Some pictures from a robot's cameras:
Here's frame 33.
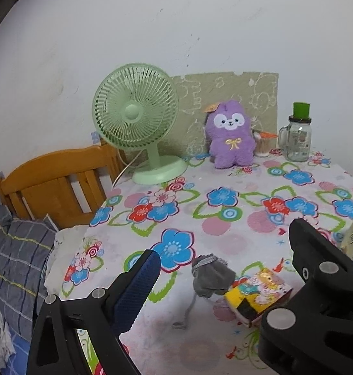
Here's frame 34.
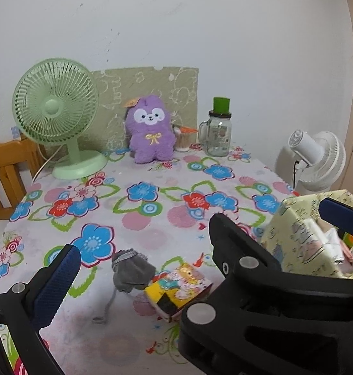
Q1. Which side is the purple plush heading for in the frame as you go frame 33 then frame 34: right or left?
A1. left

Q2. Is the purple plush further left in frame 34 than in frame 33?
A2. yes

